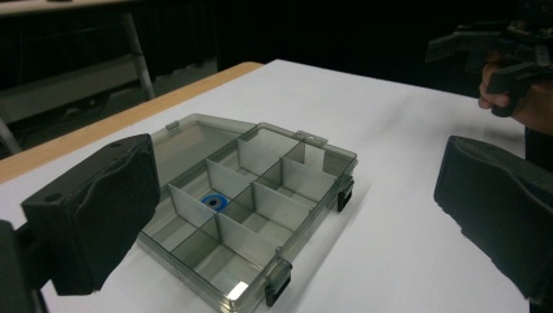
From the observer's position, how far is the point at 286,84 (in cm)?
58.8

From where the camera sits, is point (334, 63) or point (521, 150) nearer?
point (521, 150)

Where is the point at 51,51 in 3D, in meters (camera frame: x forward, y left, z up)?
(1.700, 1.363, 0.637)

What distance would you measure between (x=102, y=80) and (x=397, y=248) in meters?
1.943

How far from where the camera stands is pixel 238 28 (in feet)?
5.038

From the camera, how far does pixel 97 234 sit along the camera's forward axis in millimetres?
63

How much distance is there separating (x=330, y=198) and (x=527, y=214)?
20.5 centimetres

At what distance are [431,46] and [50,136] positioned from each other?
7.909ft

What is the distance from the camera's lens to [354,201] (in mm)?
302

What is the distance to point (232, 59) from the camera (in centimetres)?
169.2

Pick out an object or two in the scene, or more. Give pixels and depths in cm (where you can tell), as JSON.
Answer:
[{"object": "box", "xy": [307, 228], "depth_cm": 23.2}, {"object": "blue ring", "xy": [214, 201]}]

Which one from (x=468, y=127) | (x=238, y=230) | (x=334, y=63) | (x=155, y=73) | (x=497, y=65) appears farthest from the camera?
(x=155, y=73)

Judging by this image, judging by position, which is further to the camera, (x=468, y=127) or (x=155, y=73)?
(x=155, y=73)

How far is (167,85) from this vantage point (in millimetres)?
2659

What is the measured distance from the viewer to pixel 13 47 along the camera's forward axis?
1557 mm

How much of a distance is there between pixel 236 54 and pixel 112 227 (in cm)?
170.1

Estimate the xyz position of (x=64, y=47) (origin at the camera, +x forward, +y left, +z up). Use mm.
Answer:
(1745, 1319, 679)

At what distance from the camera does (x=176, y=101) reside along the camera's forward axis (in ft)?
1.805
